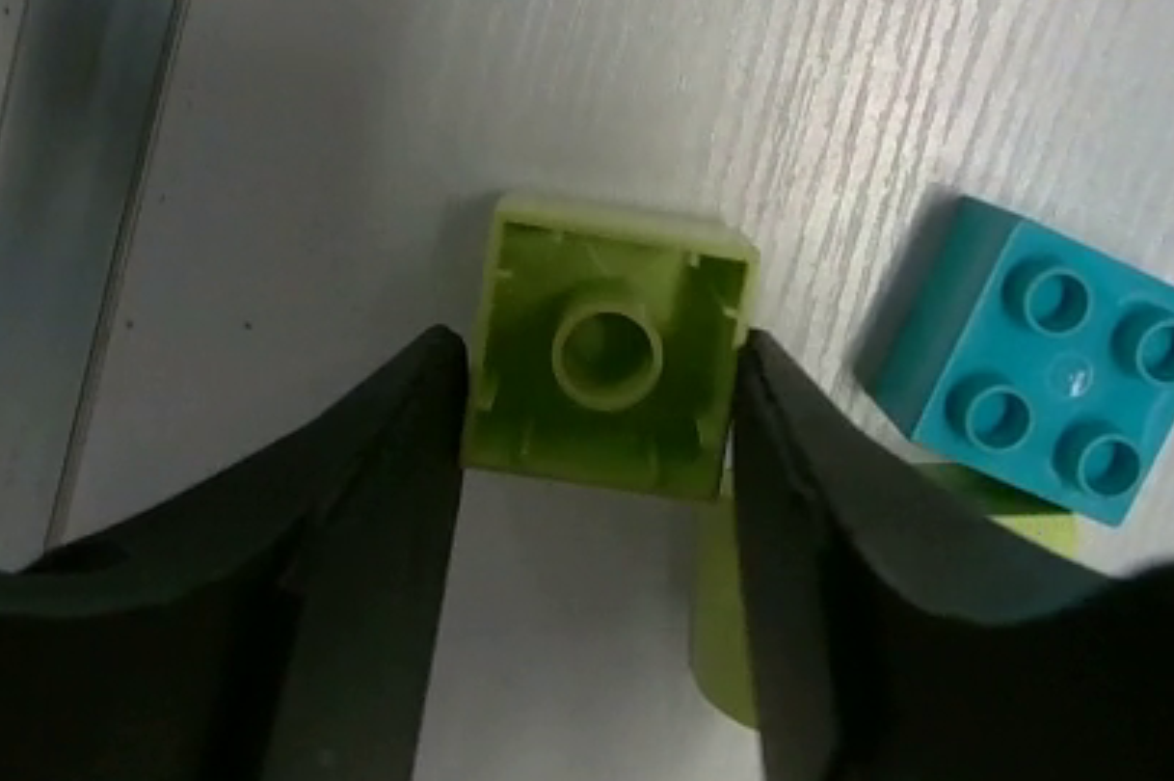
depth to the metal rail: 14.7 centimeters.
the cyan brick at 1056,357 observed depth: 14.2 centimeters.
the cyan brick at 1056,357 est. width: 4.0 centimeters.
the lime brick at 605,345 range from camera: 13.7 centimeters.
